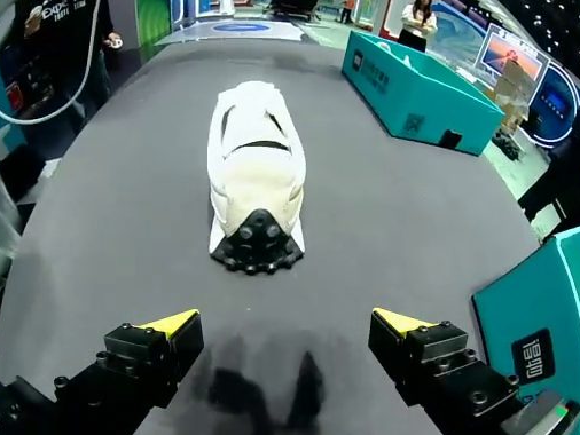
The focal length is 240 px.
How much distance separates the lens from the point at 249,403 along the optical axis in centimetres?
15.2

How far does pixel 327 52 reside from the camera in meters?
0.79

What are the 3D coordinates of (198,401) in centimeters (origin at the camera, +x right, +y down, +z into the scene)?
(-7.4, 14.9, 14.5)

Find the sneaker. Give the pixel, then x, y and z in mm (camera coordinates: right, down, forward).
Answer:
(255, 180), at (-23, -25, 158)

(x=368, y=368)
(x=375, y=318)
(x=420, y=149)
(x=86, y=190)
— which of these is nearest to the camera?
(x=375, y=318)

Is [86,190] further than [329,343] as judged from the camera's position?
Yes

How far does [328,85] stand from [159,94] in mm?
399

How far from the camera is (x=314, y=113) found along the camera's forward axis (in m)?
0.43

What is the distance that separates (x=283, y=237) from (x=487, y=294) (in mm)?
257

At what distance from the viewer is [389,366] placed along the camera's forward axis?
0.09m

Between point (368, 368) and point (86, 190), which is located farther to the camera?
point (86, 190)

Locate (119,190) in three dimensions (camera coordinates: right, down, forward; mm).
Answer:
(-224, -38, 263)

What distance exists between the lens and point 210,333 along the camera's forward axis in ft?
0.61

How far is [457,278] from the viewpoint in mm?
251

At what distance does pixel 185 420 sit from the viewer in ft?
0.43

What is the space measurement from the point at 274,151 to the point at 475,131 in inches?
20.30

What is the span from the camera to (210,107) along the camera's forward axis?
40.5cm

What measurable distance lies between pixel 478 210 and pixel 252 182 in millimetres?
409
